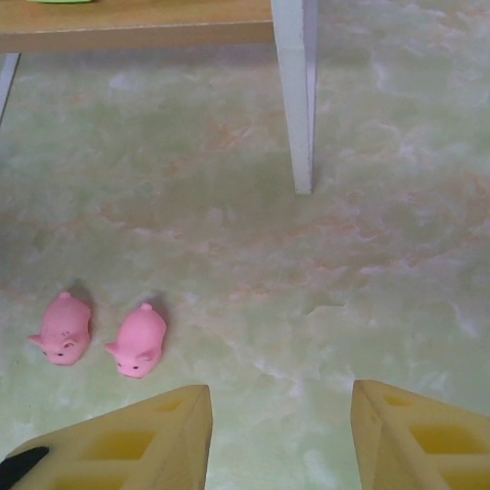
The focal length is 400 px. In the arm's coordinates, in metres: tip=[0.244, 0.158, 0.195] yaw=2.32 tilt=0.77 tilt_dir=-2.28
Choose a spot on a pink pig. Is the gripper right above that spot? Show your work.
Pink pig: at (136, 351)
Going straight down, the gripper lands at: (312, 388)
Gap right in the image ≈ -0.112 m
Gap up in the image ≈ 0.025 m
Image right, in the arm's axes = (cos(yaw), sin(yaw)) = (cos(2.32), sin(2.32)) = (-0.681, 0.732)
Image up, in the arm's axes = (-sin(yaw), cos(yaw)) = (-0.732, -0.681)
Move = gap right × image right + gap up × image up = -0.112 × (-0.681, 0.732) + 0.025 × (-0.732, -0.681) = (0.058, -0.099) m
Target = tip + move = (0.244, 0.158) + (0.058, -0.099) = (0.302, 0.059) m
Length of the move = √(0.058² + (-0.099)²) = 0.115 m
Lined up (within 0.02 m)? 0.115 ≥ 0.02, so no
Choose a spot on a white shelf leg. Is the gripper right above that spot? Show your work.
White shelf leg: at (295, 15)
Going straight down, the gripper lands at: (312, 388)
Gap right in the image ≈ 0.008 m, after correcting for the viewing angle (in raw pixels, the point is left of the landing spot)
Gap up in the image ≈ 0.133 m
Image right, in the arm's axes = (cos(yaw), sin(yaw)) = (cos(2.32), sin(2.32)) = (-0.681, 0.732)
Image up, in the arm's axes = (-sin(yaw), cos(yaw)) = (-0.732, -0.681)
Move = gap right × image right + gap up × image up = 0.008 × (-0.681, 0.732) + 0.133 × (-0.732, -0.681) = (-0.103, -0.085) m
Target = tip + move = (0.244, 0.158) + (-0.103, -0.085) = (0.141, 0.073) m
Length of the move = √((-0.103)² + (-0.085)²) = 0.134 m
Lined up (within 0.02 m)? 0.134 ≥ 0.02, so no
